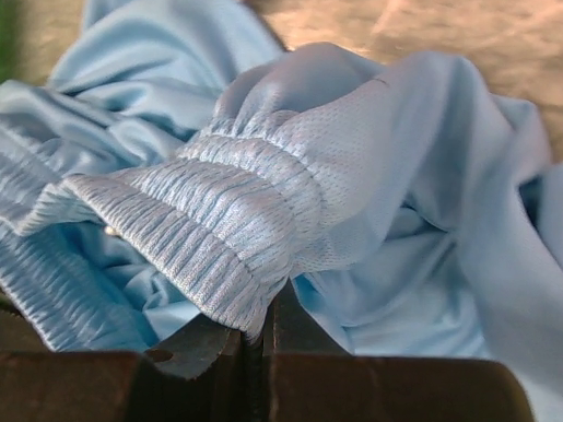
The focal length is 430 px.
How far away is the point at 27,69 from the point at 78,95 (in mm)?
77

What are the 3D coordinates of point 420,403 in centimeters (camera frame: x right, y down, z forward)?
(1.0, 1.4, 3.1)

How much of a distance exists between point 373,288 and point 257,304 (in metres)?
0.123

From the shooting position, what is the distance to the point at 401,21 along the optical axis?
0.730ft

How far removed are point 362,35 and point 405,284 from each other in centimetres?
13.2

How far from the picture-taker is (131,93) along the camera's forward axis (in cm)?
26.4

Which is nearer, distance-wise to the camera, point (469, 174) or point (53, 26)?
point (469, 174)

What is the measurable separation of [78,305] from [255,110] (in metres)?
0.153

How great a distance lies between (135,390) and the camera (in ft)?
0.113

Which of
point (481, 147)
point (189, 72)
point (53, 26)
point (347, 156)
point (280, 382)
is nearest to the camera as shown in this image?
point (280, 382)

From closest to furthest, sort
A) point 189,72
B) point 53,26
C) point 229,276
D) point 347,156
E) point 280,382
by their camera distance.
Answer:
point 280,382 → point 229,276 → point 347,156 → point 189,72 → point 53,26

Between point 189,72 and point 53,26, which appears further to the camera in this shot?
point 53,26

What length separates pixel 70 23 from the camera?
29.7 centimetres

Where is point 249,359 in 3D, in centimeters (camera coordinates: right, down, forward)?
(-0.7, 3.2, 9.1)

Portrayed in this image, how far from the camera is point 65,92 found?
0.278 m

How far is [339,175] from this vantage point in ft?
0.407

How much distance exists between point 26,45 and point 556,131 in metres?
0.347

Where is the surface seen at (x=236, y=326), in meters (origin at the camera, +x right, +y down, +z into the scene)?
(-0.010, 0.025, 0.090)

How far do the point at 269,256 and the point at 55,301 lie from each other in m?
0.162

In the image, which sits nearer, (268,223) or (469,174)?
(268,223)

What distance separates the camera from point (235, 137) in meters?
0.129

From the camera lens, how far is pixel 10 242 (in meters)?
0.213

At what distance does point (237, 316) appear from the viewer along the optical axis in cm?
9.3
